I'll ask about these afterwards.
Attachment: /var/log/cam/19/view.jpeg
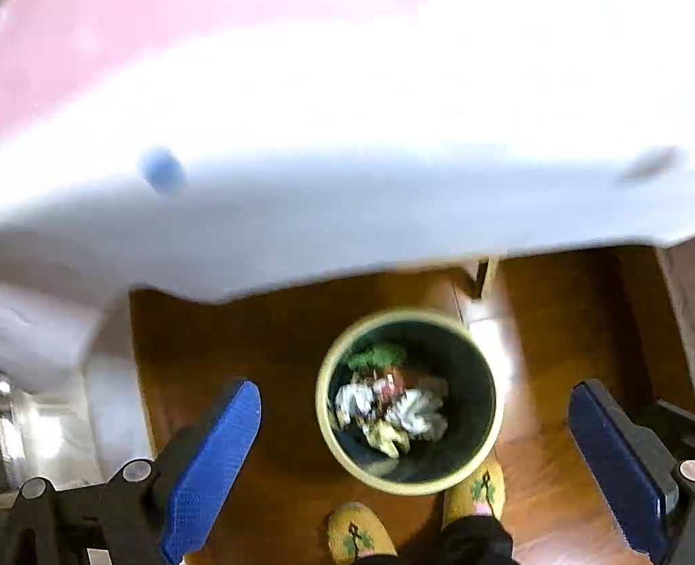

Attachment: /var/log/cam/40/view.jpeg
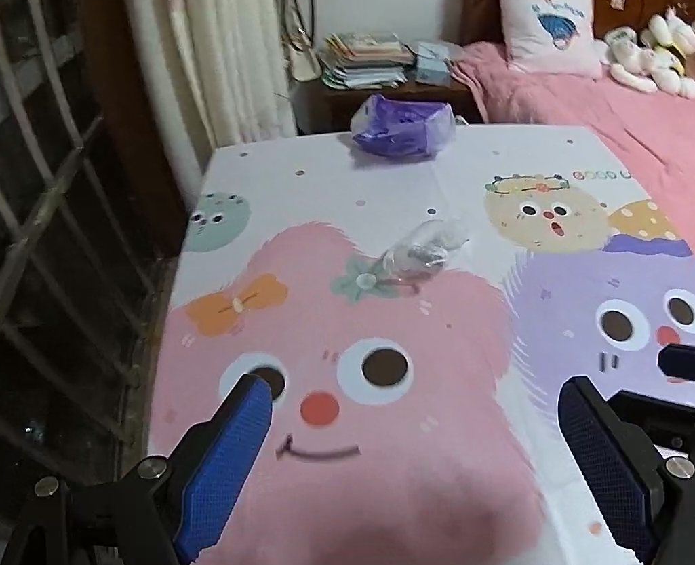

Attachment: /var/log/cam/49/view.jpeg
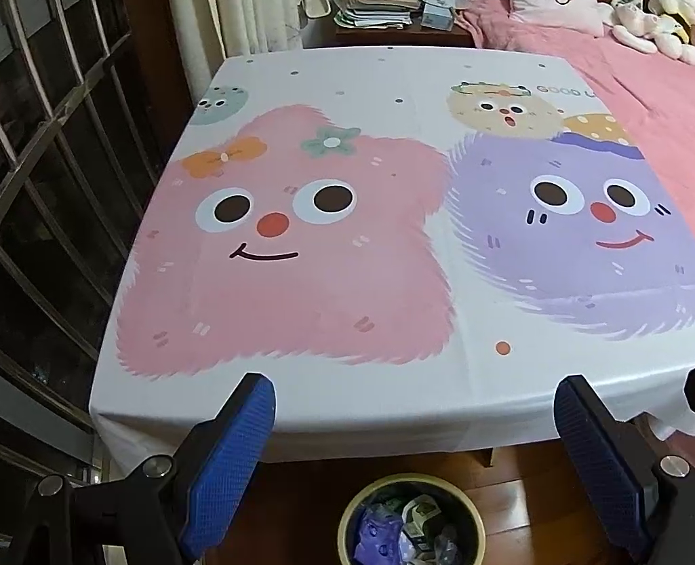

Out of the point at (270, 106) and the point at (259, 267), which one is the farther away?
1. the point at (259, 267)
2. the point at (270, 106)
2
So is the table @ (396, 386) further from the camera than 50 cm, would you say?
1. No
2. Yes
1
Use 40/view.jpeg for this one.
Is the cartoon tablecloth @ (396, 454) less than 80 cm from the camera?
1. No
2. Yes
2
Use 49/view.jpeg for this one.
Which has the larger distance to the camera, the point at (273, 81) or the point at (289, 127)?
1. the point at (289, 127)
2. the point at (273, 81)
2
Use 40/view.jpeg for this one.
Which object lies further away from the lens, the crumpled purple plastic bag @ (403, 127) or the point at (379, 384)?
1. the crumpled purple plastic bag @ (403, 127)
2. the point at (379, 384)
1
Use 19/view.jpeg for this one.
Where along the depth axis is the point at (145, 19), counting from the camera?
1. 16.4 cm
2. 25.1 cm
1
